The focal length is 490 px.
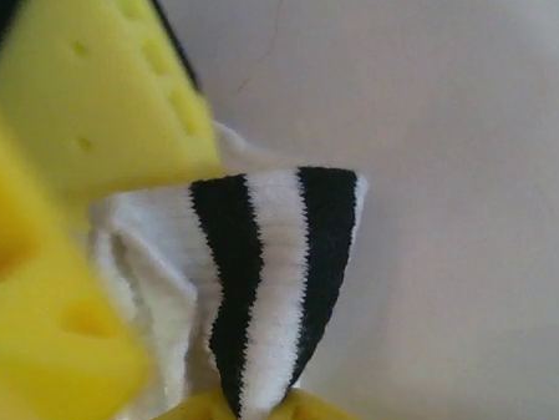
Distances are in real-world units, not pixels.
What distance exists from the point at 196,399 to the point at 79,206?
45 mm

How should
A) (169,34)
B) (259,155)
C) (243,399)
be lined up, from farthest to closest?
(259,155) → (169,34) → (243,399)

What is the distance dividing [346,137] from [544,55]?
0.041 meters

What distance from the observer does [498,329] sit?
8.8cm

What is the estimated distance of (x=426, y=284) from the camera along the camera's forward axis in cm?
9.6

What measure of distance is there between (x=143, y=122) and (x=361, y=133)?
0.158 feet

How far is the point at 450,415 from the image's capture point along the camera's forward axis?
0.087 m

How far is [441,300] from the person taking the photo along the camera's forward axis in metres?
0.094

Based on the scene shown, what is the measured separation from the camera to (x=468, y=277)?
93mm

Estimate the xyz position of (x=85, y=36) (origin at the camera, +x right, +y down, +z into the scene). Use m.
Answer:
(-0.033, -0.030, 0.084)

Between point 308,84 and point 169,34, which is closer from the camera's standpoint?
point 169,34

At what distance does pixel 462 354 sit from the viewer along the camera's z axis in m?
0.089

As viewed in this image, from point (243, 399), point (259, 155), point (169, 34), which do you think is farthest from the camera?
point (259, 155)

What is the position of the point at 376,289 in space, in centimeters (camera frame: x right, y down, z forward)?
(1.9, 1.6, 9.9)

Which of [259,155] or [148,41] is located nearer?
[148,41]

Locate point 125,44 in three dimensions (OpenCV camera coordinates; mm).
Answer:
(-27, -29, 85)

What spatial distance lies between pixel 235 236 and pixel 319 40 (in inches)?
2.47

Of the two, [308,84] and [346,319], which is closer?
[346,319]

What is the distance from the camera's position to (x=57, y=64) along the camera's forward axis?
8.5cm

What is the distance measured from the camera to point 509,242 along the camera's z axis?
0.092 metres

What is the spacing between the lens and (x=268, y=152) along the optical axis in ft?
0.392

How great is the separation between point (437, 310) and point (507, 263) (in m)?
0.015

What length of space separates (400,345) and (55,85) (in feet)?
0.263
